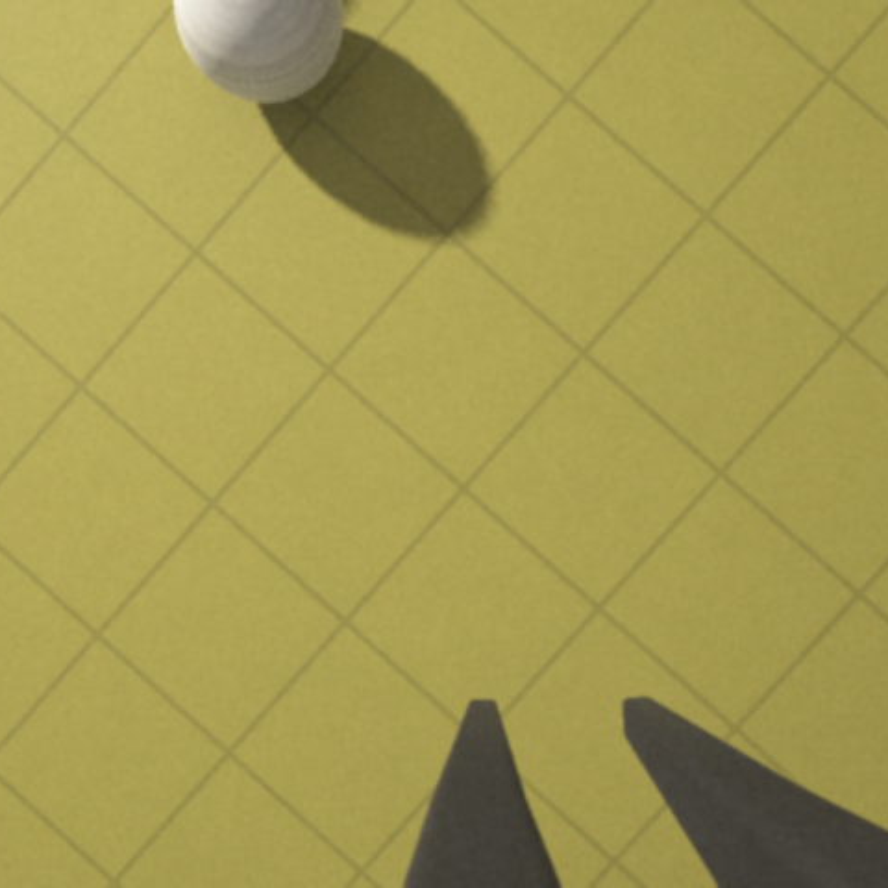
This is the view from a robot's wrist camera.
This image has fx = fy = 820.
Relative to the gripper, is the ball at pixel x=261, y=43 on the left?
[A] No [B] Yes
=> B
Relative to the gripper, is point x=633, y=829 on the left?
[A] Yes [B] No
=> B
Relative to the gripper, is point x=289, y=12 on the left?
[A] Yes [B] No
=> A
whats the distance to point x=528, y=167 from the gripper fingers
[A] 24.4 cm [B] 39.1 cm [C] 62.6 cm [D] 15.2 cm
=> D
To aim at the ball at pixel x=261, y=43, must I shift up or down in what my camera sees?
[A] down [B] up
=> B
Robot self-check: advance 8 cm in gripper direction; still short of the ball at pixel x=261, y=43?
[A] Yes [B] No
=> B
Given the wrist camera frame, should the end effector be moved up or down to point directly at point x=289, y=12?
[A] up [B] down
=> A
How big a vertical shift, in the end effector's frame, aims the gripper at point x=633, y=829?
[A] up by 6.1 cm [B] down by 6.1 cm
=> B
